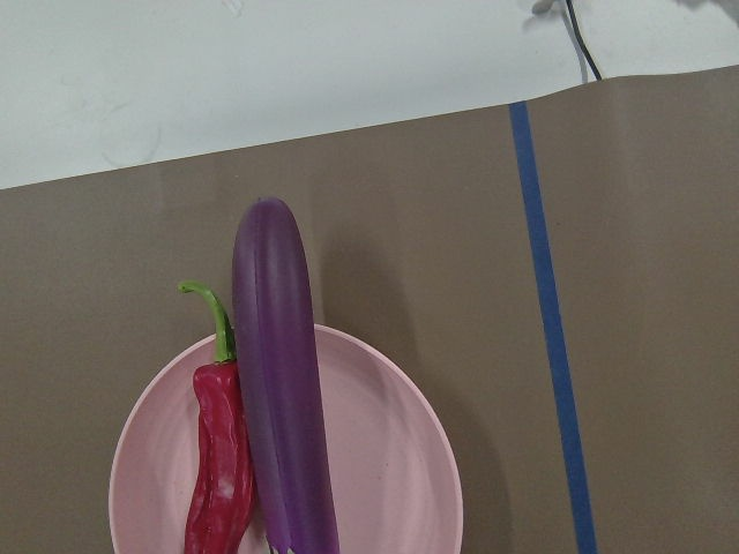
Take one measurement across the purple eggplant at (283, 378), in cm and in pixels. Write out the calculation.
Real size ~ 3.9 cm
Edges: (241, 383), (318, 374)
Size in pixels = sqrt((318 - 241)**2 + (383 - 374)**2) = 78 px
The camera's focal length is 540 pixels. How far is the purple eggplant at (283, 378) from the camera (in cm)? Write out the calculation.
Distance from the camera = focal length * real size / size in pixels = 540 * 3.9 / 78 = 27.0 cm
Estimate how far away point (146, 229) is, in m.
0.357
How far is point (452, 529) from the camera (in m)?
0.282
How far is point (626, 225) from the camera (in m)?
0.307
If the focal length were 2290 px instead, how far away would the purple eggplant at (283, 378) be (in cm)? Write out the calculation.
Distance from the camera = focal length * real size / size in pixels = 2290 * 3.9 / 78 = 114.5 cm
